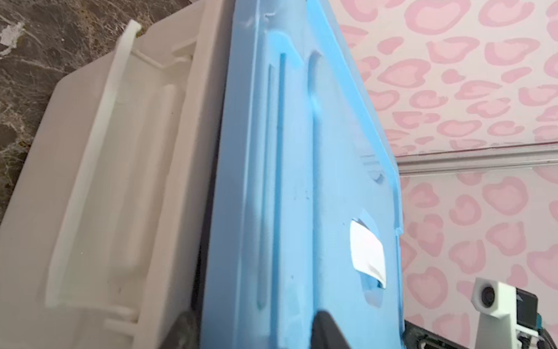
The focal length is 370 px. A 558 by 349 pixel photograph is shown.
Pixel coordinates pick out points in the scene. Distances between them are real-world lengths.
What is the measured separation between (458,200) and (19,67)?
2.566 feet

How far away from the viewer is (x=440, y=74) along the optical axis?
0.564m

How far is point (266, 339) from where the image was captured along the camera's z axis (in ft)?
0.295

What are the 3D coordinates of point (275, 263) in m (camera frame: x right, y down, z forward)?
(-0.002, 0.020, 0.098)

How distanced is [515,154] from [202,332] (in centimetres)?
80.4

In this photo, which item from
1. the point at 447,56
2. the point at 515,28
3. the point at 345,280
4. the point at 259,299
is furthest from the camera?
the point at 447,56

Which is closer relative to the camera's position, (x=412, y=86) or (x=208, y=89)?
(x=208, y=89)

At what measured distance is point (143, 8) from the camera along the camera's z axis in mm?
333

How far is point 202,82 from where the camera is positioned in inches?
4.84

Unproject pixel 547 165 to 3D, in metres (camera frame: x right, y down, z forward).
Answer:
(0.499, -0.023, 0.738)

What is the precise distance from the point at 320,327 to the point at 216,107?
6.9cm

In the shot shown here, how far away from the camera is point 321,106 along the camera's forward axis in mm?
175

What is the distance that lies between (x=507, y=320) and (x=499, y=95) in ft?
1.162

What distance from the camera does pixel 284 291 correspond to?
3.85 inches

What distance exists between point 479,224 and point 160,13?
692 mm

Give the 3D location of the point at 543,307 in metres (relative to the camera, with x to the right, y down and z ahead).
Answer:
(0.440, 0.201, 0.693)

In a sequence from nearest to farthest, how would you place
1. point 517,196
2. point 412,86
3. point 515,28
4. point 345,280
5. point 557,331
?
1. point 345,280
2. point 515,28
3. point 412,86
4. point 557,331
5. point 517,196

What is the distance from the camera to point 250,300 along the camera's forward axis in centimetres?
9.0

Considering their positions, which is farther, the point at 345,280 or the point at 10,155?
the point at 10,155

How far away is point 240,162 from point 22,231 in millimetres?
162

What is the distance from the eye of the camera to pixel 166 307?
102mm

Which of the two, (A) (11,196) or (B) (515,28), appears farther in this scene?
(B) (515,28)

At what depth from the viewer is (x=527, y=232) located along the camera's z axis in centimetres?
72.8
